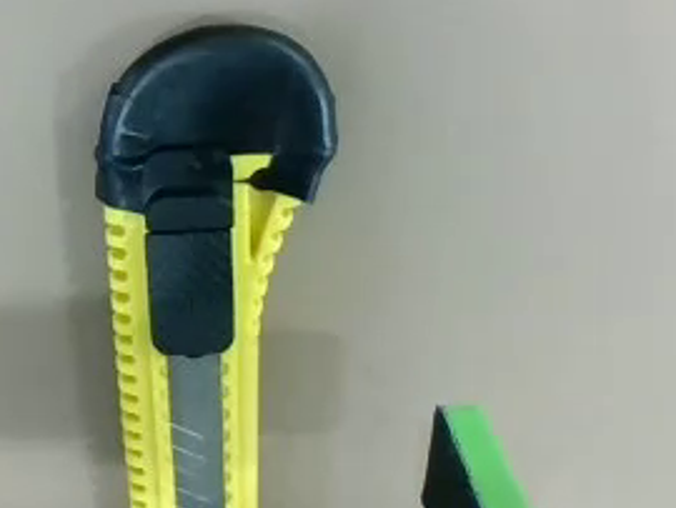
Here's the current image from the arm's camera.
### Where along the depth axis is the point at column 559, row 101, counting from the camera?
6.2 inches

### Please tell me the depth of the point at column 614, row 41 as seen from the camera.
6.1 inches

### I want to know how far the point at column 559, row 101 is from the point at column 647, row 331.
2.2 inches

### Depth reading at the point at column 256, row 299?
6.0 inches

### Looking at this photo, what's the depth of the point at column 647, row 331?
7.2 inches

